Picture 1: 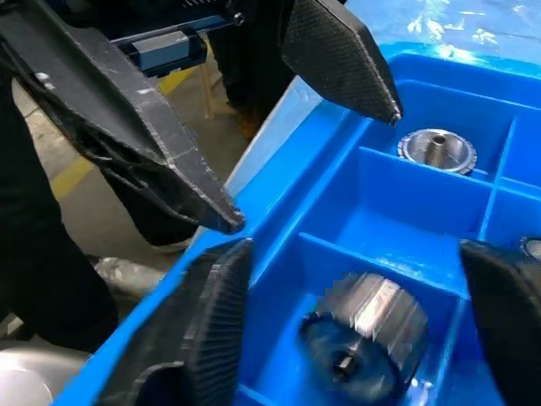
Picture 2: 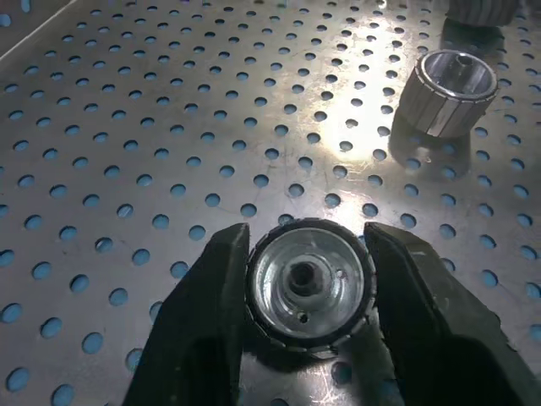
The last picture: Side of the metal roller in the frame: right.
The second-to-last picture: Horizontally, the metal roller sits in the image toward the right.
